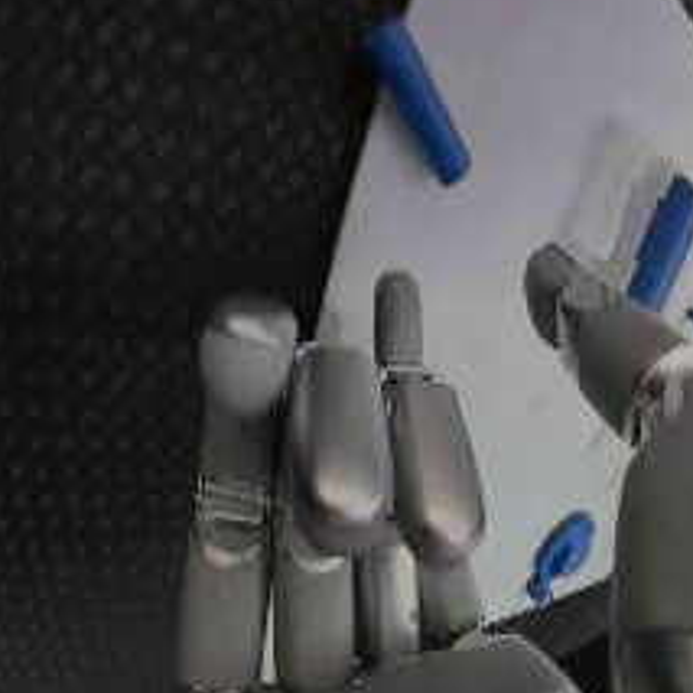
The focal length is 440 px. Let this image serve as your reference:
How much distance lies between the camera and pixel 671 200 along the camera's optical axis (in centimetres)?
18.1

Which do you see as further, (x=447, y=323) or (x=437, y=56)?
(x=447, y=323)

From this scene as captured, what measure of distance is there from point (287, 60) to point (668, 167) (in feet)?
0.672

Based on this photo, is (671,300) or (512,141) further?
(671,300)

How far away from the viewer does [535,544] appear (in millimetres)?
305

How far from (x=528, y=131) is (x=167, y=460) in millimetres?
190

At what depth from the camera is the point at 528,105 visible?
16.1cm

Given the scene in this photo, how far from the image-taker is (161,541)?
20.1cm

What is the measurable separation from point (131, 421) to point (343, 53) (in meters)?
0.136

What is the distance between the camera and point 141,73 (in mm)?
129

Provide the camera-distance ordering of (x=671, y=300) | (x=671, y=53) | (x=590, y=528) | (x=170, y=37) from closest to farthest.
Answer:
(x=170, y=37) < (x=671, y=53) < (x=671, y=300) < (x=590, y=528)

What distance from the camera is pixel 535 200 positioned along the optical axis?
0.181m

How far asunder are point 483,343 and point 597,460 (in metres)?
0.159

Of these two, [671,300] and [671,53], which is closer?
[671,53]

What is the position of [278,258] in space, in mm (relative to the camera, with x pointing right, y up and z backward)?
(-26, 26, -166)

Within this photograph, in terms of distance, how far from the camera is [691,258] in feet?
0.740

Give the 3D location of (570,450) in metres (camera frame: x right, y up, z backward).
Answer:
(0.153, -0.058, -0.270)

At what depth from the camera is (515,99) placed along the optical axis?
159 mm

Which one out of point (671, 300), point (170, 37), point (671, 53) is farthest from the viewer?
point (671, 300)

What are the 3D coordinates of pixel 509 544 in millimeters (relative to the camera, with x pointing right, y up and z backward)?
(115, -118, -290)

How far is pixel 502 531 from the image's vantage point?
28.0 centimetres

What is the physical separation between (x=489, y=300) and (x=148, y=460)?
0.164 metres

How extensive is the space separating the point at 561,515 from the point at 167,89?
330mm
